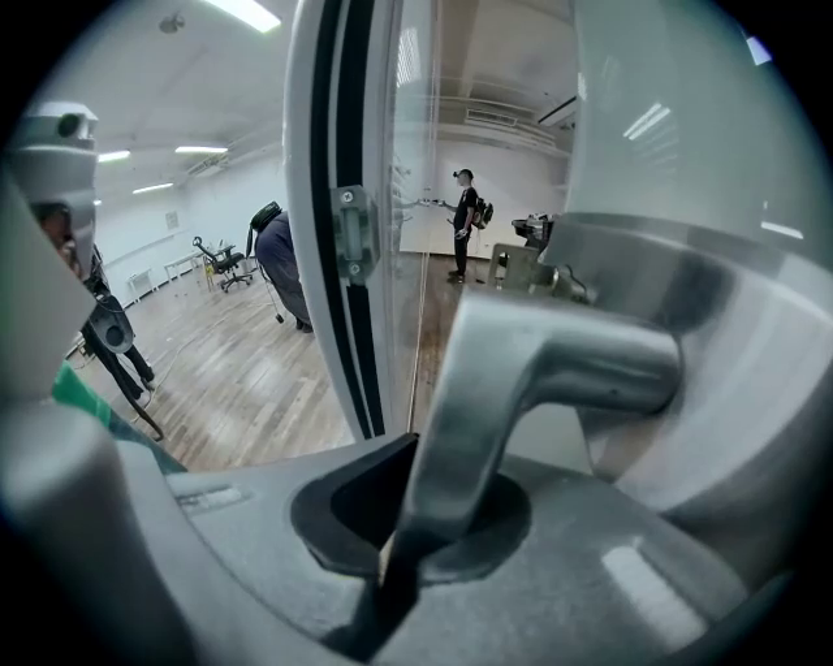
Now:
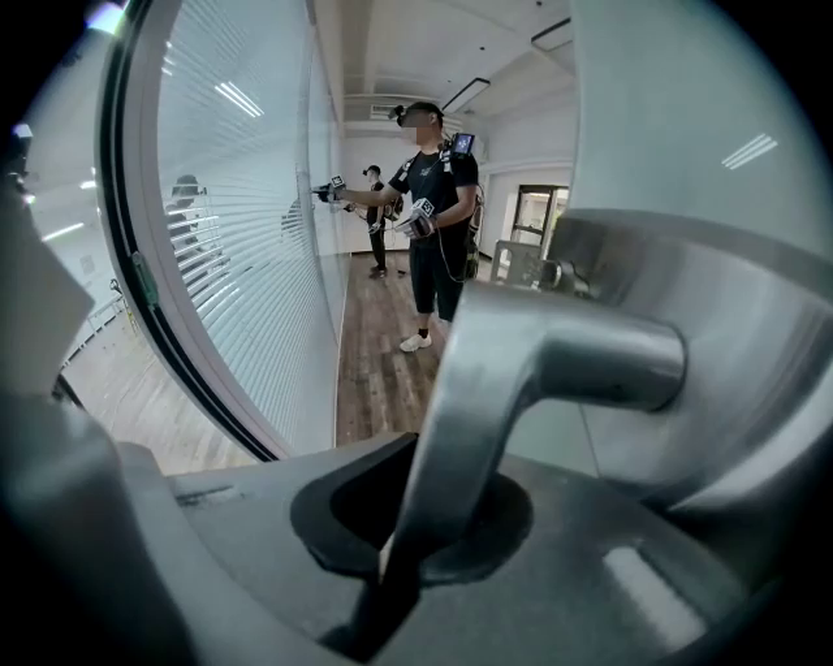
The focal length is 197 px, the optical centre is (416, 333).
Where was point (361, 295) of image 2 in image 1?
[439, 298]
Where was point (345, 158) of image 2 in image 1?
[437, 159]
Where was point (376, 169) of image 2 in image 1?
[469, 174]
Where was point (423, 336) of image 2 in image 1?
hidden
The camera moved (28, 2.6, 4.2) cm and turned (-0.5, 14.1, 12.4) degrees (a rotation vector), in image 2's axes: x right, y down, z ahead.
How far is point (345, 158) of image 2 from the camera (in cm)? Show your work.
Match in image 1: (437, 159)
Lens distortion: too large to triangulate
Estimated depth ~ 278.0 cm
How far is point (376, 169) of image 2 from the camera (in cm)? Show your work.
Match in image 1: (469, 174)
Lens distortion: too large to triangulate
Estimated depth ~ 238.0 cm
